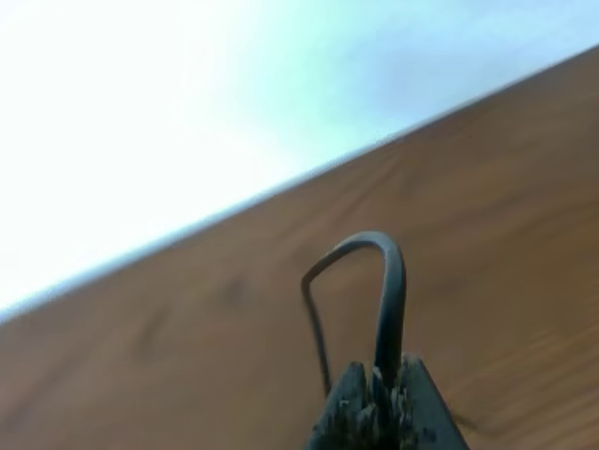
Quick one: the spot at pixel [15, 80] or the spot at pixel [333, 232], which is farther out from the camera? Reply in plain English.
Of the spot at pixel [333, 232] and the spot at pixel [15, 80], the one farther from the camera is the spot at pixel [333, 232].

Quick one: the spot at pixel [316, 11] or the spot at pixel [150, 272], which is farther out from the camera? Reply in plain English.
Of the spot at pixel [150, 272] and the spot at pixel [316, 11], the one farther from the camera is the spot at pixel [150, 272].

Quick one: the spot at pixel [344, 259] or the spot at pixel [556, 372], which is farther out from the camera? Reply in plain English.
Of the spot at pixel [556, 372] and the spot at pixel [344, 259], the one farther from the camera is the spot at pixel [344, 259].

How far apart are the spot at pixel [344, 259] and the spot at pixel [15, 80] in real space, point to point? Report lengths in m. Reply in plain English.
The 3D distance between the spot at pixel [344, 259] and the spot at pixel [15, 80] comes to 0.275 m.

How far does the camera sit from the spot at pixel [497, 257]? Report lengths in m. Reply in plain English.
From the lens, the spot at pixel [497, 257] is about 0.425 m away.

